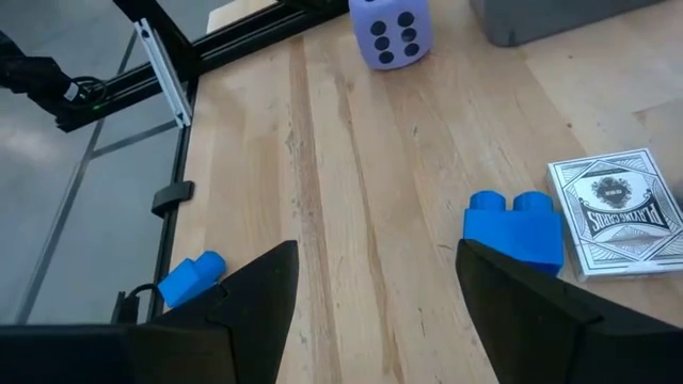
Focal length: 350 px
> If they were matching objects, which would take up fewer pixels in this wrist-camera shot, the blue brick @ (520, 230) or the die @ (392, 21)?
(a) the die
(b) the blue brick
a
> If the blue brick @ (520, 230) and the die @ (392, 21) were swept rightward together in the camera's view, which of the die @ (392, 21) or the blue brick @ (520, 230) would be at the back, liable to be bumped from behind?
(a) the die
(b) the blue brick
a
> If paper is unrolled rightward across the image from beyond both, which of the blue brick @ (520, 230) or the die @ (392, 21) vanishes under it first?
(a) the blue brick
(b) the die
b
> With view-space z negative in front of the camera, would the blue brick @ (520, 230) or the die @ (392, 21) have a z of smaller magnitude? Choose the die @ (392, 21) or the blue brick @ (520, 230).
(a) the die
(b) the blue brick
b
